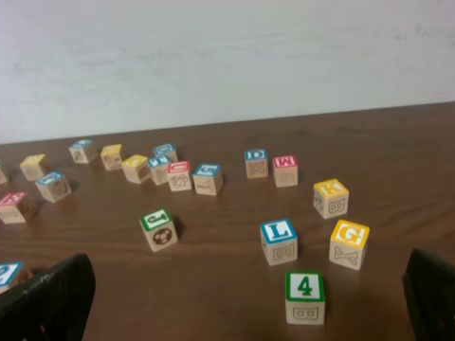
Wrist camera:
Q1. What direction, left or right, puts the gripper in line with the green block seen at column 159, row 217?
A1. left

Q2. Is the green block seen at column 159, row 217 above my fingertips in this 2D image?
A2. yes

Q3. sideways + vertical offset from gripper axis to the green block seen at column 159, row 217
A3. 95 mm to the left, 118 mm down

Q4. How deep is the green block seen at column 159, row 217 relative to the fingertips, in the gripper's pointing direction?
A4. 213 mm

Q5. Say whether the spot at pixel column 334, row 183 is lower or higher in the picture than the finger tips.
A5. higher

